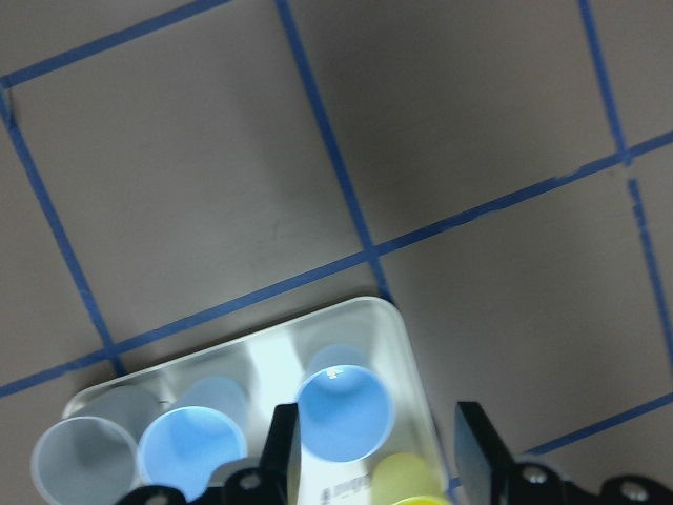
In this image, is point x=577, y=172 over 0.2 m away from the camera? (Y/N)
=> Y
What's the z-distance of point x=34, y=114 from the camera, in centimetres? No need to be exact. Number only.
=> 39
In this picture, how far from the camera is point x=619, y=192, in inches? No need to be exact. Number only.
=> 17
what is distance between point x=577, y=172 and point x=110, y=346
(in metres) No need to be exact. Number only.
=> 0.44
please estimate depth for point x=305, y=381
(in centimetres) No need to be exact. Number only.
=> 36
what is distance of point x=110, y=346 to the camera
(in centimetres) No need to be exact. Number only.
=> 43
